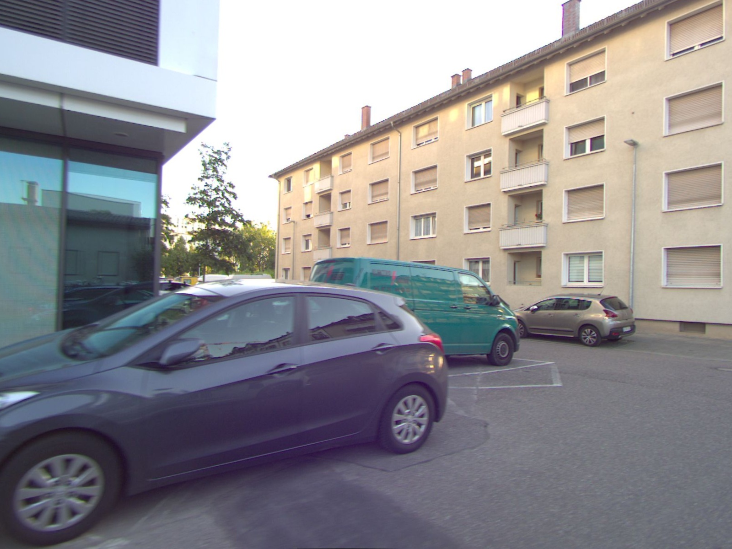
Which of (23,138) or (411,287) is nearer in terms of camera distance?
(23,138)

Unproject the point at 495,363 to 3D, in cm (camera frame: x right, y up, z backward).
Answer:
(266, -177, -942)

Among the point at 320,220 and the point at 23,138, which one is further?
the point at 320,220

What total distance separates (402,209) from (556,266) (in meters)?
11.0

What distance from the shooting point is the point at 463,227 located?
994 inches

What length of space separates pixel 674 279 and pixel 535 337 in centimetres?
557

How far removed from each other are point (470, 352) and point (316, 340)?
599 centimetres

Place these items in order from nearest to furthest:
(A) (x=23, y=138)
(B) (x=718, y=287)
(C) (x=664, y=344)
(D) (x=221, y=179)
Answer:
(A) (x=23, y=138)
(C) (x=664, y=344)
(B) (x=718, y=287)
(D) (x=221, y=179)

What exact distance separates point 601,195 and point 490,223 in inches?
218

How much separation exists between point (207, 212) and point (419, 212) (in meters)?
12.5

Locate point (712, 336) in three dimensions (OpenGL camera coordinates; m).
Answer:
(12.04, -2.08, -16.27)

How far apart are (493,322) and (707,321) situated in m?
11.6

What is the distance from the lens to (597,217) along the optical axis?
1970cm

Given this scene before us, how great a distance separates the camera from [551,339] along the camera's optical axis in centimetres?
1640

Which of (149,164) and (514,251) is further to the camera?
(514,251)

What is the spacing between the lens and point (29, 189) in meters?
6.02

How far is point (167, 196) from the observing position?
3252cm

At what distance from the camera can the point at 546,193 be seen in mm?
21282

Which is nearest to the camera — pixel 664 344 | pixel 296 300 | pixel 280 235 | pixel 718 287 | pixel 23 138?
pixel 296 300

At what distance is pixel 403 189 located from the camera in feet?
95.6

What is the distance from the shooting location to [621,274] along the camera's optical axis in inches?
731

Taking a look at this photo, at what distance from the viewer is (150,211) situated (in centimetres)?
680

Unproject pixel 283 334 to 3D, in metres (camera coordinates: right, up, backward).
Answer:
(-0.67, -0.47, -3.63)
